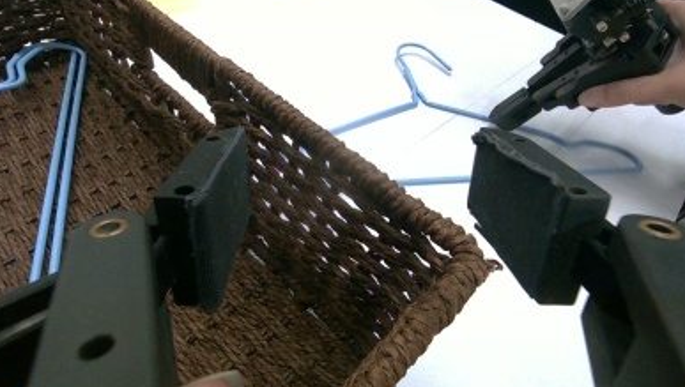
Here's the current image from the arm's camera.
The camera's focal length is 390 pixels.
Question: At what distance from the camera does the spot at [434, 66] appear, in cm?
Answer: About 43.3cm.

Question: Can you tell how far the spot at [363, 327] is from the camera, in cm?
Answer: Close to 19.3cm.

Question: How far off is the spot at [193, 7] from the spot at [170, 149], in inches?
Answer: roughly 10.5in

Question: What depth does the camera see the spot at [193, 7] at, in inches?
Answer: Roughly 17.8in from the viewpoint.

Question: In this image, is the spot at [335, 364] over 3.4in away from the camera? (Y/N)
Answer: Y

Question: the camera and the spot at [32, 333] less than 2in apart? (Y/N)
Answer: N

